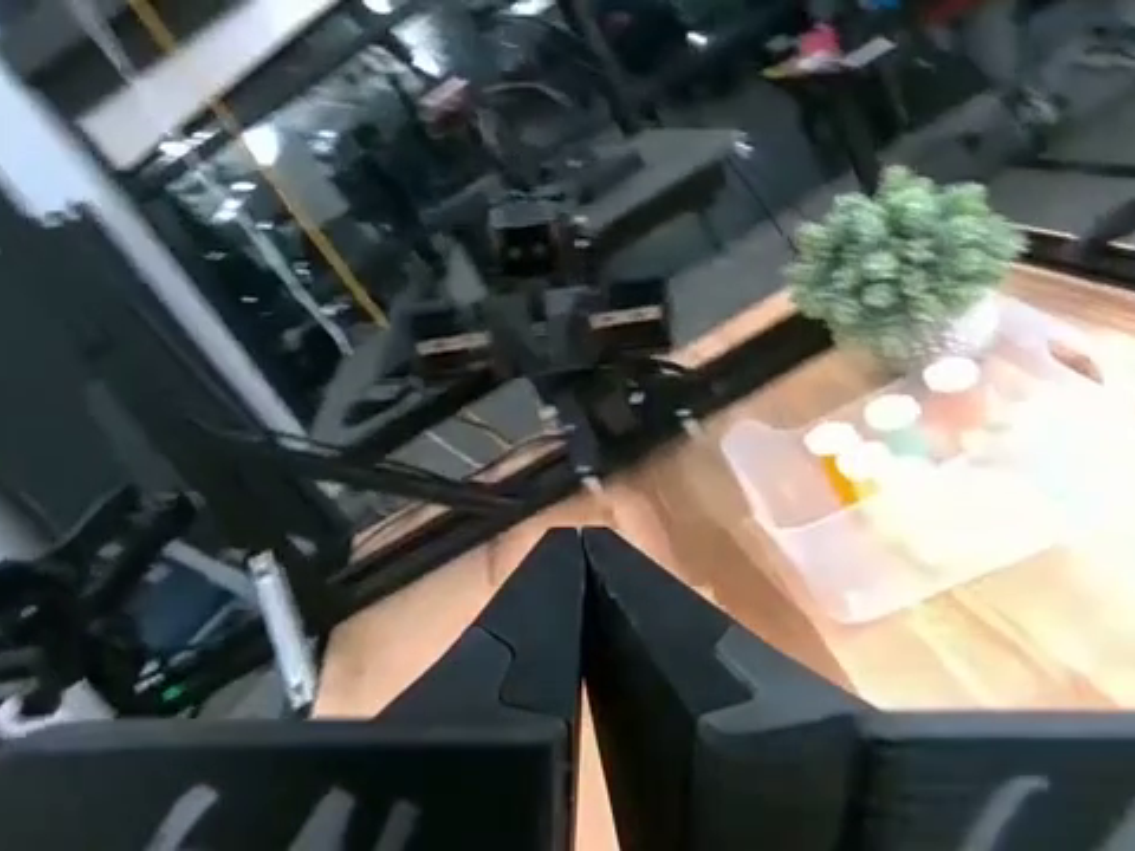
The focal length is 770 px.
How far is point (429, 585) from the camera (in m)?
0.738
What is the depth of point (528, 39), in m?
3.198
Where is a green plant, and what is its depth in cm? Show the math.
Location: (911, 249)
Edges: (844, 196), (954, 320)
Size in pixels = √((954 - 844)² + (320 - 196)²) = 166 px
Physical size ≈ 12.4 cm
Depth = focal length × physical size / size in pixels = 770 × 12.4 / 166 = 57.5 cm
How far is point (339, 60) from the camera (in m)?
3.369
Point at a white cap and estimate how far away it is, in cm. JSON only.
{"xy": [833, 438], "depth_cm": 47.5}
